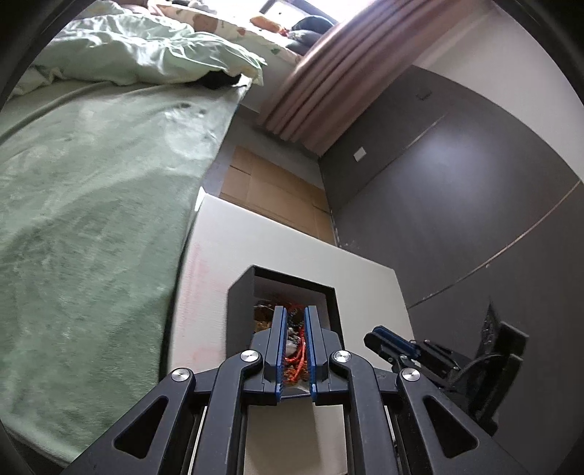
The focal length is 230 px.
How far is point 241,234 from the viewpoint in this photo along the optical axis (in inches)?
11.18

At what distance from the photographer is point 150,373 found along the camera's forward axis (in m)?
0.142

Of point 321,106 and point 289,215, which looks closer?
point 289,215

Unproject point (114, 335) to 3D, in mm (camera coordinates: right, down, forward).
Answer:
(-150, 68, 134)

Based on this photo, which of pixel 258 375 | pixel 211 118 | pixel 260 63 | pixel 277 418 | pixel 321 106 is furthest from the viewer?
pixel 321 106

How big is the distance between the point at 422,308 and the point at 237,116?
65.90 inches

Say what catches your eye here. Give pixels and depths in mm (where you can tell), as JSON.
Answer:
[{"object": "black jewelry box", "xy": [241, 303], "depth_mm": 191}, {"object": "white table", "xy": [219, 256], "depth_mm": 247}, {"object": "dark wall", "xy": [475, 201], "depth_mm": 626}, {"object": "green cover", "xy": [91, 219]}, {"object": "red beaded bracelet", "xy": [298, 356]}]

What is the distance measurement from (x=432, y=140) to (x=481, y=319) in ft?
2.761

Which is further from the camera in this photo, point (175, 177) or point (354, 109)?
point (354, 109)

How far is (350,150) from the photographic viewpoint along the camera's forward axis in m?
1.410

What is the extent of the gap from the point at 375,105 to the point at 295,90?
1.947 feet

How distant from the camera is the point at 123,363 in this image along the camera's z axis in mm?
128

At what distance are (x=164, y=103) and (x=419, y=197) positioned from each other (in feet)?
3.229

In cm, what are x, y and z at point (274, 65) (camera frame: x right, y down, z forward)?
(-12.9, -128.5, 113.5)

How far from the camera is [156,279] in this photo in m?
0.191

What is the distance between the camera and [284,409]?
19.1 cm

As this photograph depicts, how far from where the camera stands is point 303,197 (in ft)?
4.328

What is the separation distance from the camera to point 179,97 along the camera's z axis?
37.2cm
